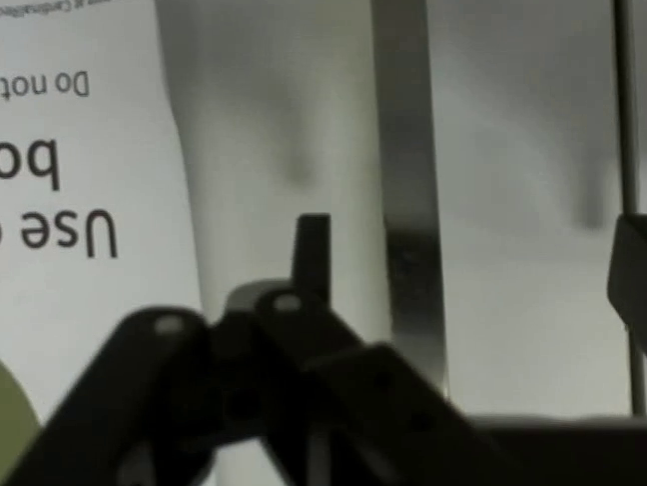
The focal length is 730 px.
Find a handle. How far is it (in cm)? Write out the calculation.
Pixel: (403, 62)
Edges: (377, 107), (432, 104)
Span in the image = sqrt((432 - 377)^2 + (107 - 104)^2) = 55 px
Actual span ≈ 1.3 cm
Distance = focal length * actual span / span in the image = 730 * 1.3 / 55 = 17.3 cm
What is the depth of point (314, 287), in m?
0.129
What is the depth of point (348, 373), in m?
0.096
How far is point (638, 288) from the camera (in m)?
0.149
